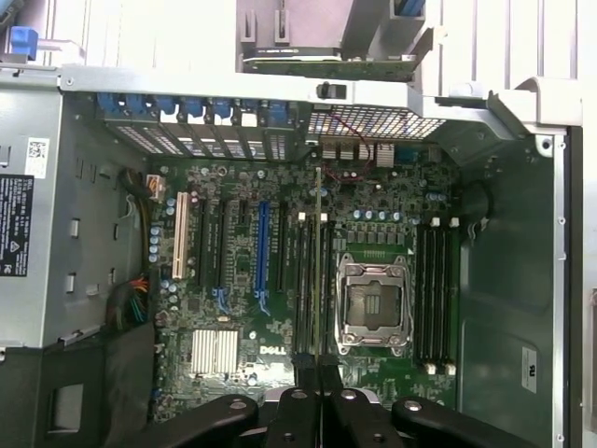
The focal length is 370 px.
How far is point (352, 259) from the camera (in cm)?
37.8
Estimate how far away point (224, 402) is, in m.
0.092
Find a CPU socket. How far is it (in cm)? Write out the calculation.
Location: (374, 317)
Opposite edges: (372, 346), (375, 264)
Size in the image = sqrt((375 - 372)**2 + (346 - 264)**2) = 82 px
True size ~ 8.3 cm
Depth = focal length * true size / size in the image = 370 * 8.3 / 82 = 37.5 cm
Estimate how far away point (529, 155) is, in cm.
26.8
